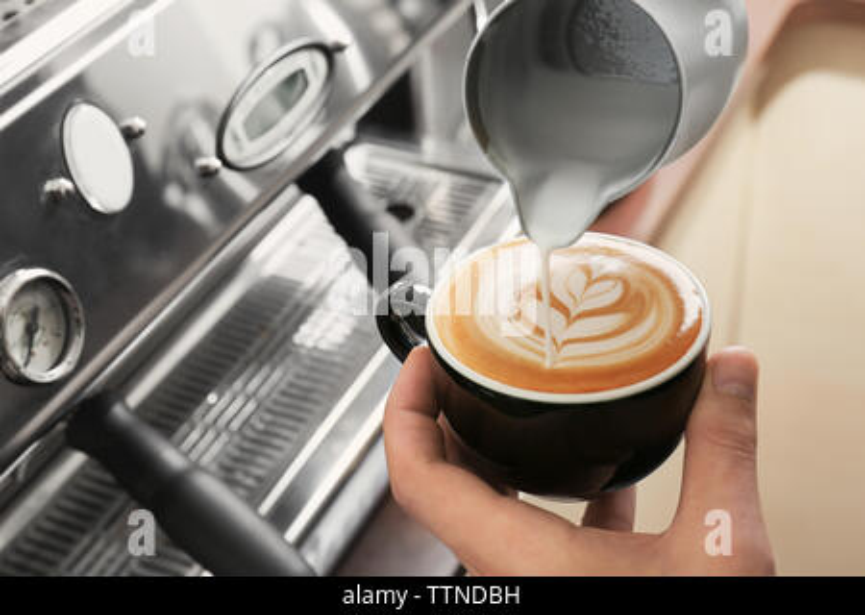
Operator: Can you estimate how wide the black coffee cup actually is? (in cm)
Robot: 9.2cm.
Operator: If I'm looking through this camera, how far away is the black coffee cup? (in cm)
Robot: 53.0cm.
